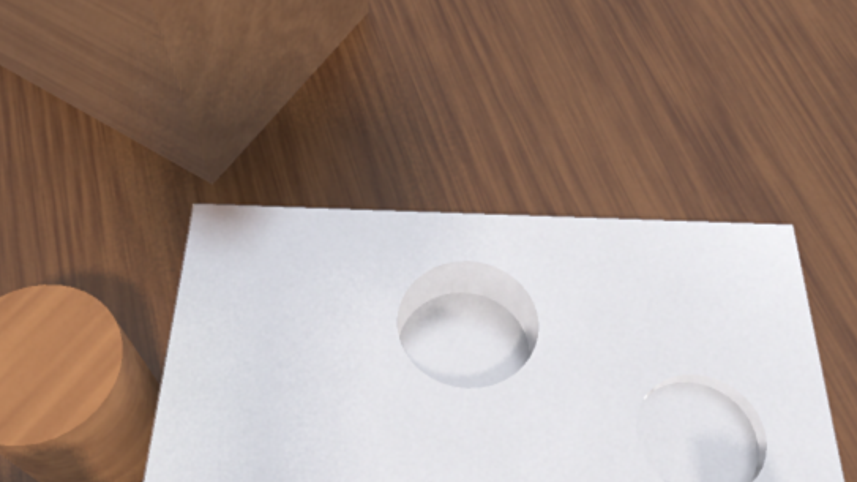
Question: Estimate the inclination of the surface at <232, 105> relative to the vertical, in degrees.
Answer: 0 degrees

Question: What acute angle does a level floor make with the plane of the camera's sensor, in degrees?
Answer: 32 degrees

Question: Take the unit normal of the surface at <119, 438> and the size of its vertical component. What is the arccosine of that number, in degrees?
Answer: 90 degrees

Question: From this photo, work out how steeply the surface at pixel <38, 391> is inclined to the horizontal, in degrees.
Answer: 0 degrees

